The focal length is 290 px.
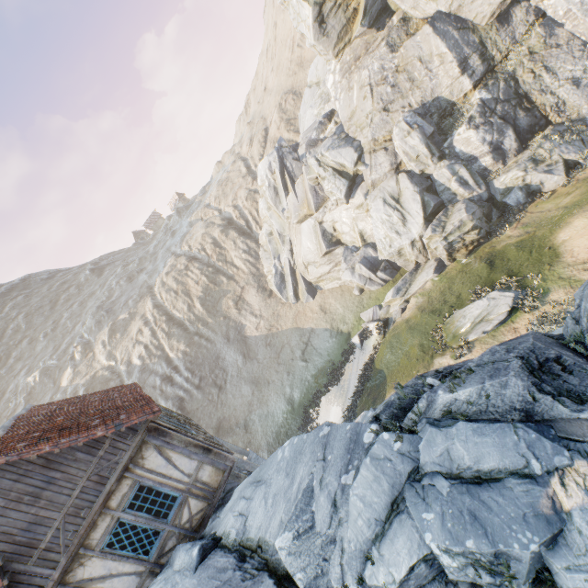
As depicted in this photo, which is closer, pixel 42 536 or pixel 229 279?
pixel 42 536

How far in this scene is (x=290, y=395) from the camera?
83.6 feet

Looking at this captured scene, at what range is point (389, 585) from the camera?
4.18m

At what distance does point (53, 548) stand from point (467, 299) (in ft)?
59.8

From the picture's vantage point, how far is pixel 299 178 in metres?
29.9

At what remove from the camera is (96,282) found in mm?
78062

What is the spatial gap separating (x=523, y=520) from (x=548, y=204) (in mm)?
17646

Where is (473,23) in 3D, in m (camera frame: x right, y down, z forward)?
(10.87, -16.38, 17.80)

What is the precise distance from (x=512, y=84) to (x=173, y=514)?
26.2 m

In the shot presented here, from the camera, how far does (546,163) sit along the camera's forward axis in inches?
629

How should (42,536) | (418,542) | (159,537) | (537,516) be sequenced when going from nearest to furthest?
(537,516) < (418,542) < (42,536) < (159,537)

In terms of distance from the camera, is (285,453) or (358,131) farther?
(358,131)

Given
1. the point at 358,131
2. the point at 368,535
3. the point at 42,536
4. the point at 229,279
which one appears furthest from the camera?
the point at 229,279

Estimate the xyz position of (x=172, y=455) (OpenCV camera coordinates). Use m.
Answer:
(-3.50, 4.64, 8.45)

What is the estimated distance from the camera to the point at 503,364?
476 cm

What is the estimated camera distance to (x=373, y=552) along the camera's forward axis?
183 inches

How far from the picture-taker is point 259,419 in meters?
26.3

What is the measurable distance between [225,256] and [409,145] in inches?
1128

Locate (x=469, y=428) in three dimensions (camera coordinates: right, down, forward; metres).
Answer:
(2.67, 2.05, 4.48)

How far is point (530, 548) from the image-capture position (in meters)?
3.28

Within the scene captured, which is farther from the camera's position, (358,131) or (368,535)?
(358,131)

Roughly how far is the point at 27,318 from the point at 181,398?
7280 centimetres

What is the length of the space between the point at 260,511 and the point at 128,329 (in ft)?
162
